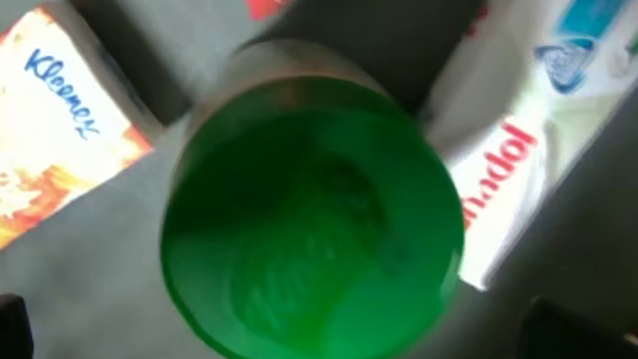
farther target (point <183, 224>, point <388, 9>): Point <388, 9>.
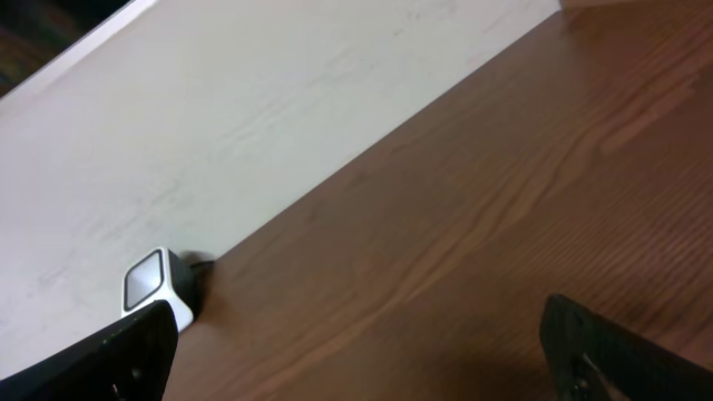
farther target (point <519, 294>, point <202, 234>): Point <202, 234>.
